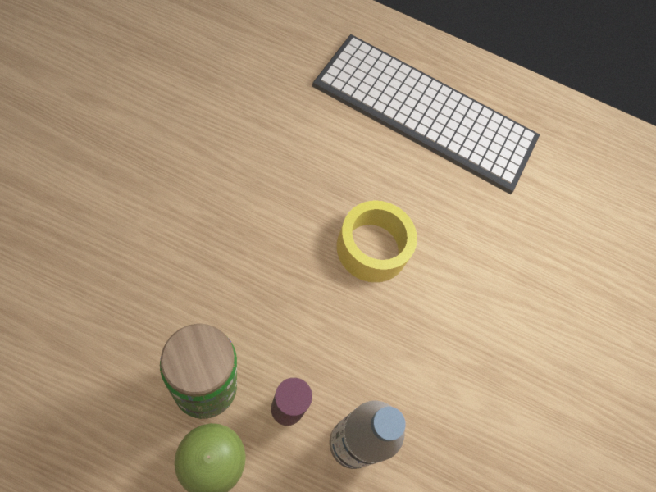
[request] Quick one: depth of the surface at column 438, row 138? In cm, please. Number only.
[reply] 87.5
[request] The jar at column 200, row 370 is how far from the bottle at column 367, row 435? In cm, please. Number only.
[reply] 17.3
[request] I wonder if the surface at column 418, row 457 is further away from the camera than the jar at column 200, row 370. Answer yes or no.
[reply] yes
